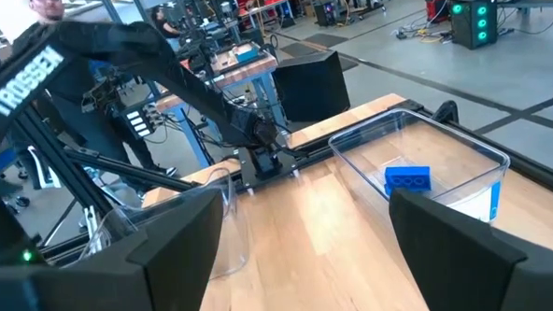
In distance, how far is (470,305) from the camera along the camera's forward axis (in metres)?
0.07

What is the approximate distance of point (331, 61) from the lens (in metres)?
2.46

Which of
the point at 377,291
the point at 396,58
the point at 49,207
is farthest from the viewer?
the point at 396,58

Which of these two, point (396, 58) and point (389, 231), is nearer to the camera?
point (389, 231)

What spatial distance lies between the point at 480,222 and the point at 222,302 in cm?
43.8

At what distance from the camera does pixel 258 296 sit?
43.2 cm

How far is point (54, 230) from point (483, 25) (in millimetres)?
4480

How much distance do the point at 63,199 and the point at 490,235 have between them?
3784 mm

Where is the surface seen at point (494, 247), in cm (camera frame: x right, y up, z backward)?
(4.7, -2.0, -6.4)

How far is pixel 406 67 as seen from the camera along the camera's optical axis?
3203mm

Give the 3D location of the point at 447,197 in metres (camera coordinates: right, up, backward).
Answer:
(0.200, -0.049, -0.347)

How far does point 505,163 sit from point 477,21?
3.45 m

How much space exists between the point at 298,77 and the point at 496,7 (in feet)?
7.21

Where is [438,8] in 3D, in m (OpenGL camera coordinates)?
(2.148, 1.943, -3.883)

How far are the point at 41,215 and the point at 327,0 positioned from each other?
17.063 feet

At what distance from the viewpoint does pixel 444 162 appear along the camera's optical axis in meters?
0.53

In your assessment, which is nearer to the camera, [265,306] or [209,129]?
[265,306]

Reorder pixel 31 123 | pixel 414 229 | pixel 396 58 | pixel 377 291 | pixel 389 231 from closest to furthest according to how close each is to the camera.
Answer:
pixel 414 229 → pixel 377 291 → pixel 389 231 → pixel 31 123 → pixel 396 58

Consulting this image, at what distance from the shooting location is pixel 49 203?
3.12m

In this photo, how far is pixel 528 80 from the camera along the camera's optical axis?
2200 millimetres

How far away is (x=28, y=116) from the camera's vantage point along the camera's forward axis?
1.734ft

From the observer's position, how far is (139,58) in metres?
0.44

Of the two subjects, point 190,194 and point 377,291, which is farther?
point 190,194
